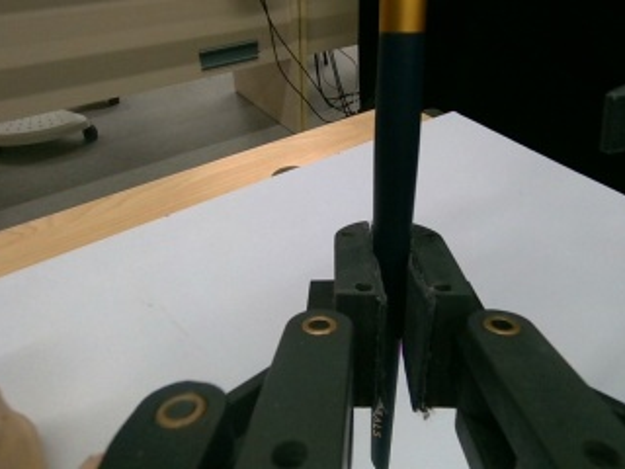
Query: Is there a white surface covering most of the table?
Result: Yes, a white sheet or surface covers most of the table.
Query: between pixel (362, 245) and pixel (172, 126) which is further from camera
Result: Pixel (172, 126), I'd say.
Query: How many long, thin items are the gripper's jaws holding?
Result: Just one.
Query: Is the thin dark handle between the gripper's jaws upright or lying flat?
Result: It is upright.
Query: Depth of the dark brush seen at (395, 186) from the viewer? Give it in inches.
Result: Its depth is about 3.3 inches.
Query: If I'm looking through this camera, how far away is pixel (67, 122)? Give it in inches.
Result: It's about 64.3 inches away.
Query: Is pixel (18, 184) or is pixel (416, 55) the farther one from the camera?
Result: Pixel (18, 184) is further away.
